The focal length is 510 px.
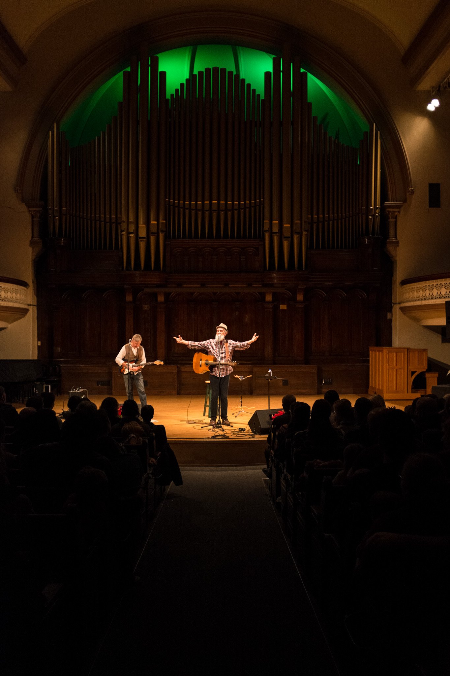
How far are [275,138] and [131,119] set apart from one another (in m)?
3.27

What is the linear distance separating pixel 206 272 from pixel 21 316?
4209 mm

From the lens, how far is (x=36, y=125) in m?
11.5

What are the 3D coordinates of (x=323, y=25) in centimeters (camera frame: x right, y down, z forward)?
(223, -707, 1166)

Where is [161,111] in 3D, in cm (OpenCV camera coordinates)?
(-143, -508, 1158)

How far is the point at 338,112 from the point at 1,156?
26.7 ft

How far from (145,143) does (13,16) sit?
3.44 metres

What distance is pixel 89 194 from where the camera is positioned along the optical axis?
464 inches

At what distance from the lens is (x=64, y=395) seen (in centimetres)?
1169

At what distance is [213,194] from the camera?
11633 mm

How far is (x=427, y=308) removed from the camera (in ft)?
36.1

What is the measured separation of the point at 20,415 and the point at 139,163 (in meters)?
8.46

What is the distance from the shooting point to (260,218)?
11758 mm

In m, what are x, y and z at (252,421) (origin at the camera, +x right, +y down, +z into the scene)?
(0.38, 1.17, 7.23)

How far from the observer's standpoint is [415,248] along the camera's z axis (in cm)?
1177

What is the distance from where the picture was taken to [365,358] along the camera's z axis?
1212 centimetres

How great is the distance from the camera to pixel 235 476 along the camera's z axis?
5.77 m

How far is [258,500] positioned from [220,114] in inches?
378
